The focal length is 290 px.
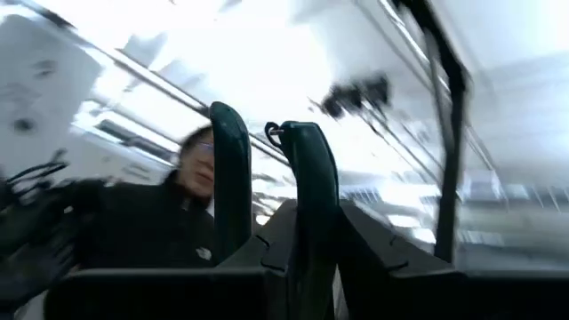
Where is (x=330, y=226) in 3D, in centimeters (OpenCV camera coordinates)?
(1.4, 2.1, 9.4)

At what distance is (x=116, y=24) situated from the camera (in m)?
2.262

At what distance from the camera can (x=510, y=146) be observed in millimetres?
2204

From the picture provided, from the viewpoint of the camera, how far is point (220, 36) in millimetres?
2174

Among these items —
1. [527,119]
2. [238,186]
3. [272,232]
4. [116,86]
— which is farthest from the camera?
[116,86]

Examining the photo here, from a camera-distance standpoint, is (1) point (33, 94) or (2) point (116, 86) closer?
(1) point (33, 94)

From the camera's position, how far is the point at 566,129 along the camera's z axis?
1935 millimetres

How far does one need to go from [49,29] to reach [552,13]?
10.826ft

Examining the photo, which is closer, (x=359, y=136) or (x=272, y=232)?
(x=272, y=232)

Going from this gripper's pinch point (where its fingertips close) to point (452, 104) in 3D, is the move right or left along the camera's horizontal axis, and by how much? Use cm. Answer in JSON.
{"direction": "right", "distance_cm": 35.0}

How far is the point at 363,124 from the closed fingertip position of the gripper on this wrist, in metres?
2.695

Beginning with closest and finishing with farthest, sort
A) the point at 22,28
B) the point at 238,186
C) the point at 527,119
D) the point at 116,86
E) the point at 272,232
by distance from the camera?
the point at 272,232, the point at 238,186, the point at 527,119, the point at 22,28, the point at 116,86

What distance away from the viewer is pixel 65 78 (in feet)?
7.637

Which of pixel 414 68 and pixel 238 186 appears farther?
pixel 414 68

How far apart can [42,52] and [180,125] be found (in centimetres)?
119.1

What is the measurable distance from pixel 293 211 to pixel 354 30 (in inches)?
82.29

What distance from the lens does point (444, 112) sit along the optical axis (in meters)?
0.605

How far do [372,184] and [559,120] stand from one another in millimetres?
1843

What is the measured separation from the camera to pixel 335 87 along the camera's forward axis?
2377 millimetres

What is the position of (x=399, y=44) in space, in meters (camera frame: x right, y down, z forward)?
(0.779, -0.798, 1.951)

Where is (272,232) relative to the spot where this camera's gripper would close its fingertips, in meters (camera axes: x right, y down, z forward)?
(-0.014, 0.001, -0.033)

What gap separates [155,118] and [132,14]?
0.994 m

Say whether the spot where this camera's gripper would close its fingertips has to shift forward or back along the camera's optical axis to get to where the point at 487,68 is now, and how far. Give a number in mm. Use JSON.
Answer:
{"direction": "forward", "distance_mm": 1585}

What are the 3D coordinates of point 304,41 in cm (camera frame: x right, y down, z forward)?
(13.2, -86.7, 206.4)

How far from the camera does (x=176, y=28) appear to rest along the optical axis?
2.200 meters

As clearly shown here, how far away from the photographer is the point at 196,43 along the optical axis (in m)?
2.278

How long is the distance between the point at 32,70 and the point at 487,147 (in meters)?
3.678
